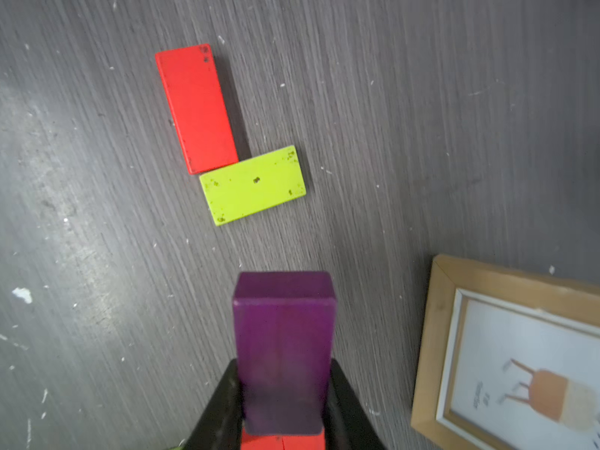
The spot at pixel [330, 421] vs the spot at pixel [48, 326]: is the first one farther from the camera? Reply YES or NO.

NO

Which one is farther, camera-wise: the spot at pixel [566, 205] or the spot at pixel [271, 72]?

the spot at pixel [566, 205]

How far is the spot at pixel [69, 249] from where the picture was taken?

14.3 cm

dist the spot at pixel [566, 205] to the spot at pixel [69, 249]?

39.8 cm

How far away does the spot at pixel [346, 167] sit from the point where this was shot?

18.3 cm

